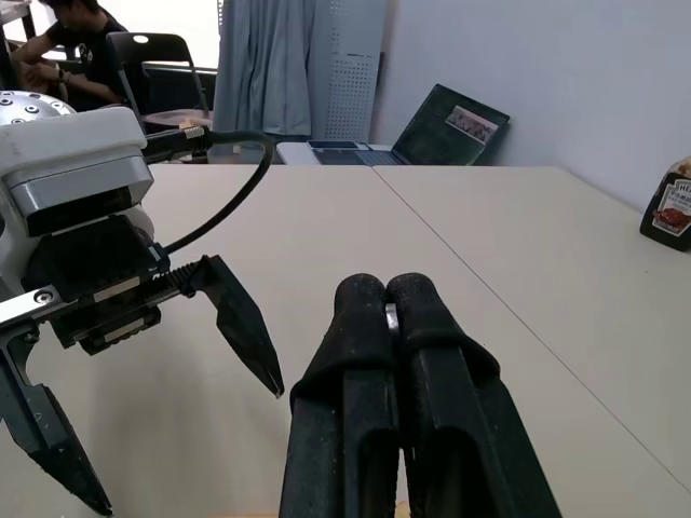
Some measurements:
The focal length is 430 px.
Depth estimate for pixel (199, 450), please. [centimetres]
~25.1 centimeters
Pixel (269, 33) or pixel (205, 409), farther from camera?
pixel (269, 33)
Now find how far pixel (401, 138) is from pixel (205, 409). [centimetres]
~111.5 centimeters
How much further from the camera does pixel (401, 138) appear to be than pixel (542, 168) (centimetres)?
~43.0 centimeters
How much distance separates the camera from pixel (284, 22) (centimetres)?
~126.5 centimeters
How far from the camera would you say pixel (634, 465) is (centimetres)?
~28.3 centimeters
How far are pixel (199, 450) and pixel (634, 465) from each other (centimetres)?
~28.5 centimeters
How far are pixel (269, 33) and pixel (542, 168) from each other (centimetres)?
~91.3 centimeters
